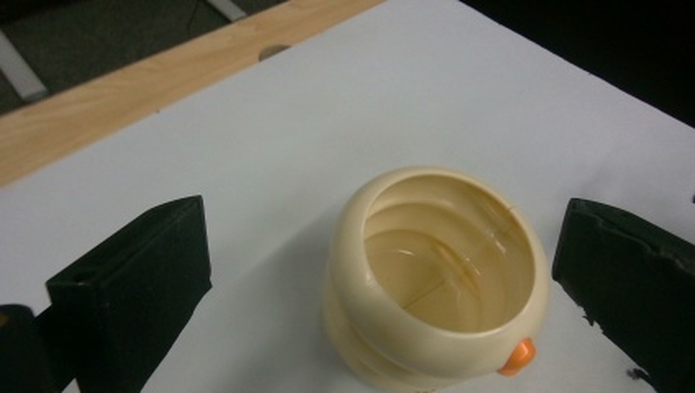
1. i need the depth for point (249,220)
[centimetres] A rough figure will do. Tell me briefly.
The depth of point (249,220) is 27 cm.
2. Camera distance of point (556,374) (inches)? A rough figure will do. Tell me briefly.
Along the camera's viewing axis, point (556,374) is 9 in out.
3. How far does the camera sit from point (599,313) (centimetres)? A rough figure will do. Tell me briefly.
From where the picture was taken, point (599,313) is about 7 cm away.
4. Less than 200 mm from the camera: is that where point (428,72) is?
no
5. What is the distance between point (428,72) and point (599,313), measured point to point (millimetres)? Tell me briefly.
Point (428,72) and point (599,313) are 353 mm apart.
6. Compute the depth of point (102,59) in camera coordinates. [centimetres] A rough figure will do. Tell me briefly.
Point (102,59) has a depth from the camera of 129 cm.
